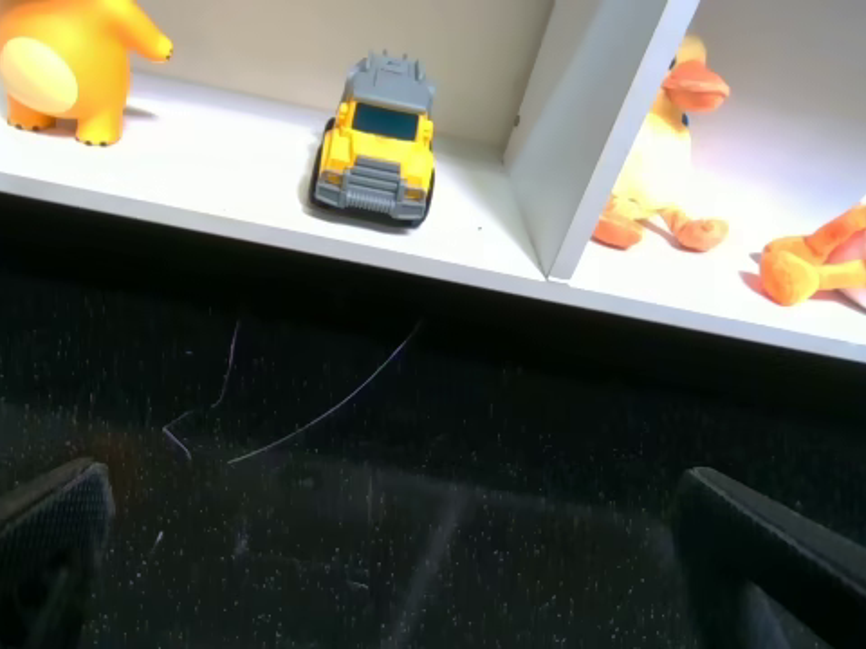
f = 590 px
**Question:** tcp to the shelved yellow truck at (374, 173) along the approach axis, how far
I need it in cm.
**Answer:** 21.2 centimetres

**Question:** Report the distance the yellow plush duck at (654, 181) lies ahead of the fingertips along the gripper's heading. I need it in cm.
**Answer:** 28.6 centimetres

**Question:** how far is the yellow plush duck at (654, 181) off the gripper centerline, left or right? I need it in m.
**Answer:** 0.158 metres to the right

